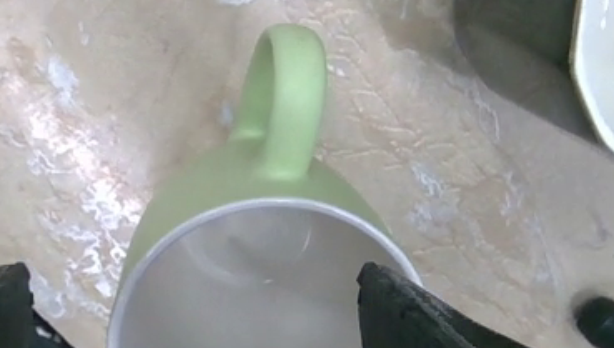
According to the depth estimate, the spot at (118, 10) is 246 mm from the camera.
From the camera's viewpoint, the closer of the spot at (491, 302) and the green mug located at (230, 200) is the green mug located at (230, 200).
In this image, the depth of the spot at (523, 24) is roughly 183 mm.
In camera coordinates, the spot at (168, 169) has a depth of 265 mm.
